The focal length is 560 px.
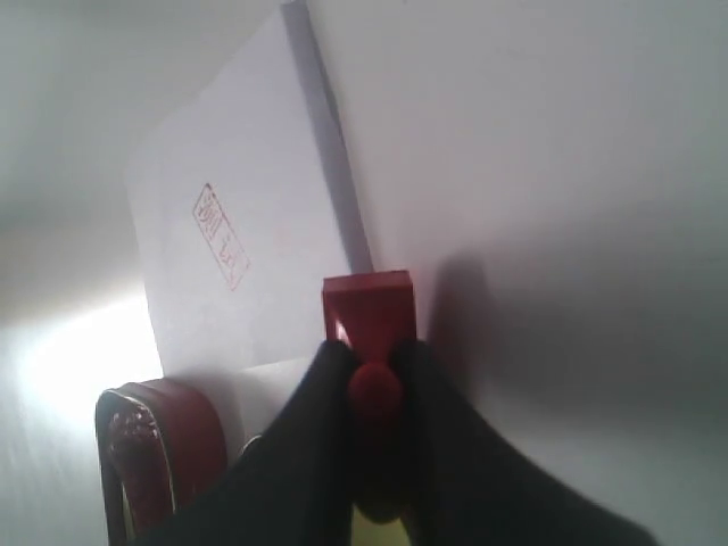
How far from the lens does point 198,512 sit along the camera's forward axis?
2.62 inches

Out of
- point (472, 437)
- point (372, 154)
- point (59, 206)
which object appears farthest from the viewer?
point (59, 206)

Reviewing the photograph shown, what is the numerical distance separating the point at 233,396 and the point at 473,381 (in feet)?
0.364

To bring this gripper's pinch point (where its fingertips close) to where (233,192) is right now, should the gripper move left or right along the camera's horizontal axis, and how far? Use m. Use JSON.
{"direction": "left", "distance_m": 0.048}

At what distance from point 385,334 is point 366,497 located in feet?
0.104

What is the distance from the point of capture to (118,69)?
0.921 feet

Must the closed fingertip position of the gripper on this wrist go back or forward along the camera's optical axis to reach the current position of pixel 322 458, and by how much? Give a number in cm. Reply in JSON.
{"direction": "back", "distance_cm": 3.8}

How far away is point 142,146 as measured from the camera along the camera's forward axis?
26.4 cm

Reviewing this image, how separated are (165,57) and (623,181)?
204 millimetres

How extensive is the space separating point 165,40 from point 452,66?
0.156 meters

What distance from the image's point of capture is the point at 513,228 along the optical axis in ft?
0.434

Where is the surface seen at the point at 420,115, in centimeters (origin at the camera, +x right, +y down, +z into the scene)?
(1.6, -3.6, 15.0)

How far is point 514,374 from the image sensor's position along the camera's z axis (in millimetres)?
133

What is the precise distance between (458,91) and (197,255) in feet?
0.446

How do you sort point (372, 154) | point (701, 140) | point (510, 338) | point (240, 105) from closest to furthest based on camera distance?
point (701, 140) < point (510, 338) < point (372, 154) < point (240, 105)

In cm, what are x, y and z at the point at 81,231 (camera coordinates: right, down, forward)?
(-16.1, -1.1, 32.4)

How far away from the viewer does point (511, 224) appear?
13.3cm

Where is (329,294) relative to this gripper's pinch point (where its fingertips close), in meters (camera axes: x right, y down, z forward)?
(-0.007, -0.022, 0.002)

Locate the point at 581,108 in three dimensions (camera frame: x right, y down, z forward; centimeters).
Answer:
(4.7, -3.0, 12.1)

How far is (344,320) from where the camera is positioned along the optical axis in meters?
0.120

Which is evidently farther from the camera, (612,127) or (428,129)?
(428,129)

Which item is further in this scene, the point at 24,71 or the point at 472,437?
the point at 24,71

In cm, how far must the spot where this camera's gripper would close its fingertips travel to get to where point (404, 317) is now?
2.0

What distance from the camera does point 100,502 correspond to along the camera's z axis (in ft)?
1.053

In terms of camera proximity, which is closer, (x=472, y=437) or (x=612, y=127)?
(x=472, y=437)

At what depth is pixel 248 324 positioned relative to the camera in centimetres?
20.8
